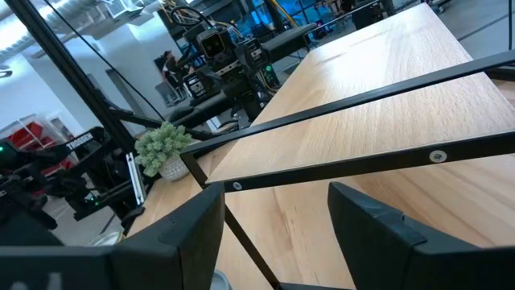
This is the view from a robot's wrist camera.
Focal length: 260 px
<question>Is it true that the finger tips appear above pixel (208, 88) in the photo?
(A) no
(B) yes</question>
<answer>(A) no</answer>
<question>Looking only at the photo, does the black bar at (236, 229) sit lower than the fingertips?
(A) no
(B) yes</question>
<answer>(B) yes</answer>
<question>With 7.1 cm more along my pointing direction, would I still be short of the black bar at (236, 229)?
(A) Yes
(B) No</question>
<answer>(A) Yes</answer>
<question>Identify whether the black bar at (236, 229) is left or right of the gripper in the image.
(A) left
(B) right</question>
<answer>(A) left</answer>
